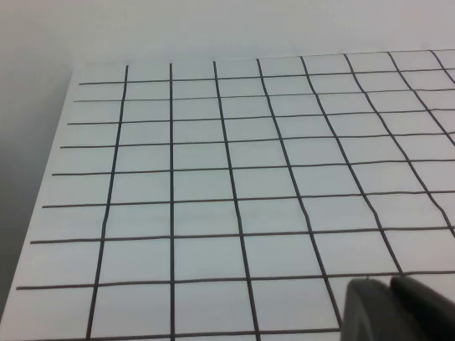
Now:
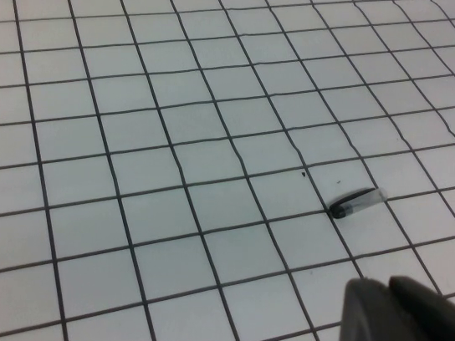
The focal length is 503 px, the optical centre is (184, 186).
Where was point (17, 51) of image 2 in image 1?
[169, 120]
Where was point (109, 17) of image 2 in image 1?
[251, 97]
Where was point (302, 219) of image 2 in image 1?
out of view
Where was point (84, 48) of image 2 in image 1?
[225, 120]
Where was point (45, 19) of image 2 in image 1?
[193, 98]
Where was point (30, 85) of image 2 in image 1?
[174, 144]
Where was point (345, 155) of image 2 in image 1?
out of view
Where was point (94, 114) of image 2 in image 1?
[230, 168]
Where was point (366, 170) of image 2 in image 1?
out of view
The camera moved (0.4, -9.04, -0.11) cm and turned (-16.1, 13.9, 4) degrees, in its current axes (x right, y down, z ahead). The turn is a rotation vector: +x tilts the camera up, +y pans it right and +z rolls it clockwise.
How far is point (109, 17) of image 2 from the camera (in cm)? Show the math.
Same point in image 1: (251, 97)
Lens distortion: small
Without the rotation = (251, 97) rotated by (16.1, -13.9, -4) degrees = (116, -62)
Shift in y = -62 - 17 = -79 px
Pixels from centre = -62 - 186 = -248 px
Depth = (focal length × move down - pixels from centre × move ahead) / shift = (503 × (-9.04) - (-248) × (-0.11)) / (-79) = (-4547.12 - 27.28) / (-79) = -4574.4 / (-79) = 57.9 cm
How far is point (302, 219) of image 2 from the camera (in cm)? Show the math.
Same point in image 1: out of view, so can't triangulate
Depth ≈ 45.1 cm
